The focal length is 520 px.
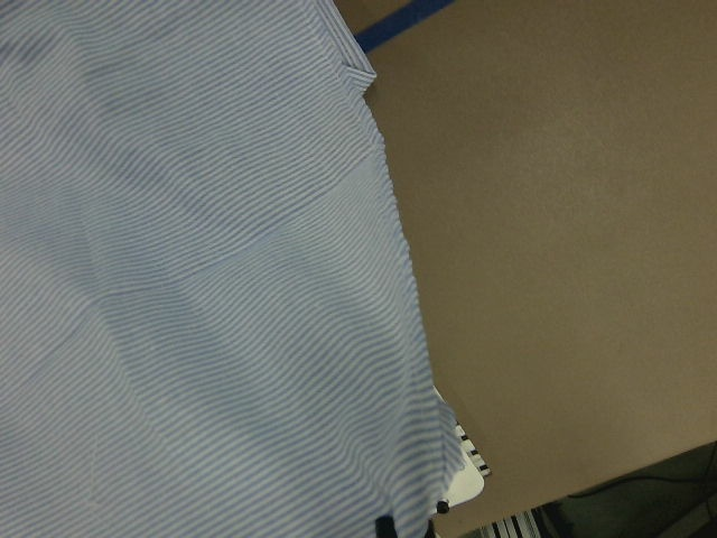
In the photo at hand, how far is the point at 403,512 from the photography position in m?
0.150

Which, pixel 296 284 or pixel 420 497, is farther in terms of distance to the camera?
pixel 296 284

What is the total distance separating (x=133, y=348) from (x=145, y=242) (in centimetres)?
6.2

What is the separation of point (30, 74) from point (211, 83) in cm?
9.0

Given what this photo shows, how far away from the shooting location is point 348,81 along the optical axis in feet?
0.857

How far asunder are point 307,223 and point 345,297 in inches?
2.01

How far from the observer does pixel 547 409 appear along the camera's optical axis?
38.7cm

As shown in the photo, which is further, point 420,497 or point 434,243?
point 434,243

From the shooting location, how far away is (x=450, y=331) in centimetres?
34.5

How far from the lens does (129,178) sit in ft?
0.891

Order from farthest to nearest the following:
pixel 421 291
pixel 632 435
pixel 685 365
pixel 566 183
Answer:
pixel 632 435
pixel 685 365
pixel 421 291
pixel 566 183

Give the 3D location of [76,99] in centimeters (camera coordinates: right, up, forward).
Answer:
(-14.5, 8.6, 26.5)

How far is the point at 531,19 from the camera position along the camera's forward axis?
25.1 cm

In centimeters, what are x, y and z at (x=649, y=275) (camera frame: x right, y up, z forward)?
(18.5, -0.5, 33.2)

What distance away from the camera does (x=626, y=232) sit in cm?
31.5

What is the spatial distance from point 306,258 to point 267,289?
0.96 inches

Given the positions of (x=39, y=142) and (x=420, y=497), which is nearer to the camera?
(x=420, y=497)

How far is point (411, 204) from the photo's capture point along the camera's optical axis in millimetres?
297

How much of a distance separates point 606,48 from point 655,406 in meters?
0.272

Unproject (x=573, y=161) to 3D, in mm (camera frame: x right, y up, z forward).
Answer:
(119, 59, 290)

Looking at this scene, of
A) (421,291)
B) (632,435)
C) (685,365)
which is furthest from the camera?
(632,435)

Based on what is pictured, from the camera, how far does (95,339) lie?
24.4 cm

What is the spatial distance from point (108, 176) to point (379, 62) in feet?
0.501
